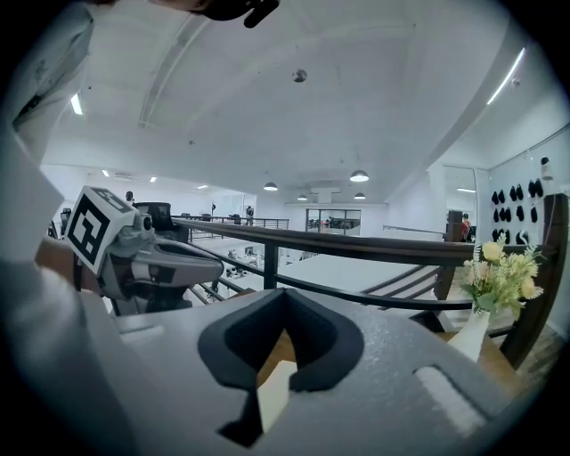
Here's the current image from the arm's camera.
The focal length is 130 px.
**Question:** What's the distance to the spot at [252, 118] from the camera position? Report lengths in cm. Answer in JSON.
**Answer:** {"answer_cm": 259}

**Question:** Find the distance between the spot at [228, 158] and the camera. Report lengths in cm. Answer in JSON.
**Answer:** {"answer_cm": 393}

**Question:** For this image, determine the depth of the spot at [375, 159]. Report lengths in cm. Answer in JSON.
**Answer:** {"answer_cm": 361}

